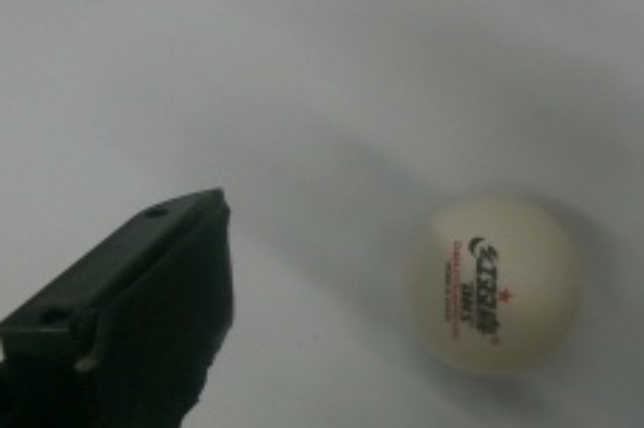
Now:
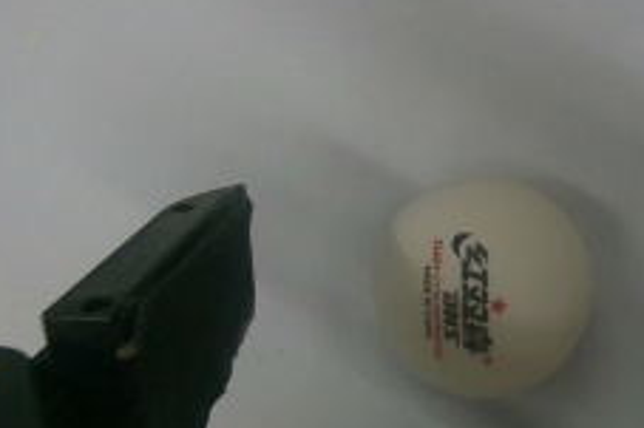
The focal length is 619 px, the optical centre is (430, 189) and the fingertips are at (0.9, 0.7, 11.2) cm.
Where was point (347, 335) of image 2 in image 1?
[373, 325]
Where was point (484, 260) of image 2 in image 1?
[495, 259]
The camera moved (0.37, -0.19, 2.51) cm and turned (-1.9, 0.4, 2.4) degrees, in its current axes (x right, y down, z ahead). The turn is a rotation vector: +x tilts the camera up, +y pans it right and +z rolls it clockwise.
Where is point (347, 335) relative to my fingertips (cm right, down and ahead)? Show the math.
In image 1: (373, 325)
Lens distortion: small
Without the rotation = (373, 325) rotated by (1.9, -0.4, -2.4) degrees = (374, 306)
Disparity in y = 306 − 335 = -29 px
Pixels from centre = 306 − 189 = 117 px
Depth = (focal length × move down − pixels from centre × move ahead) ÷ disparity = (619 × (-0.19) − 117 × 2.51) ÷ (-29) = (-117.61 − 293.67) ÷ (-29) = -411.28 ÷ (-29) = 14.2 cm
Right of the camera = (x − centre x) × depth ÷ focal length = (347 − 430) × 14.2 ÷ 619 = -1.9 cm
Down from the camera = (y − centre y) × depth ÷ focal length = (335 − 189) × 14.2 ÷ 619 = 3.3 cm
Offset = (right, down, depth) − fingertips = (-1.9, 3.3, 14.2) − (0.9, 0.7, 11.2) = (-2.8, 2.6, 3.0) cm
Between the fingers? no
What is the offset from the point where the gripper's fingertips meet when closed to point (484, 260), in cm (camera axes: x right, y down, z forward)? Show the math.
In image 1: (495, 259)
Lens distortion: small
Without the rotation = (495, 259) rotated by (1.9, -0.4, -2.4) degrees = (493, 236)
Disparity in y = 236 − 260 = -24 px
Pixels from centre = 236 − 189 = 47 px
Depth = (focal length × move down − pixels from centre × move ahead) ÷ disparity = (619 × (-0.19) − 47 × 2.51) ÷ (-24) = (-117.61 − 117.97) ÷ (-24) = -235.58 ÷ (-24) = 9.8 cm
Right of the camera = (x − centre x) × depth ÷ focal length = (484 − 430) × 9.8 ÷ 619 = 0.9 cm
Down from the camera = (y − centre y) × depth ÷ focal length = (260 − 189) × 9.8 ÷ 619 = 1.1 cm
Offset = (right, down, depth) − fingertips = (0.9, 1.1, 9.8) − (0.9, 0.7, 11.2) = (0.0, 0.4, -1.4) cm
Between the fingers? yes
